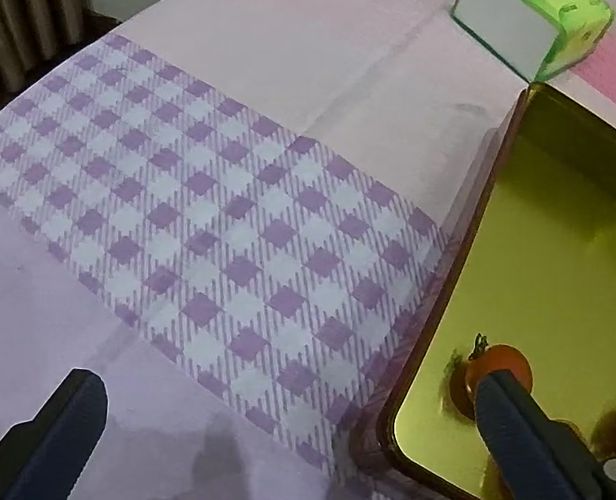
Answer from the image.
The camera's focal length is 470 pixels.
How far does the point at column 230, row 178 lie from the point of view of this shot? Measure in cm.
Answer: 23.7
what is distance of the point at column 194, row 361 to the camera
Measure in cm.
Answer: 19.1
How far from the camera would you say the tray at column 491, row 183 is? Measure in cm.
Answer: 20.0
Estimate the real-world distance between the tray at column 491, row 183 and the point at column 230, row 178. Measure in cm.
Answer: 13.0
Straight-line distance, the point at column 450, row 457 to the point at column 119, row 434? Measure in cm.
Answer: 14.3
Checking: how far is the point at column 450, row 457 from my camera right now? Measure in cm.
Answer: 18.6
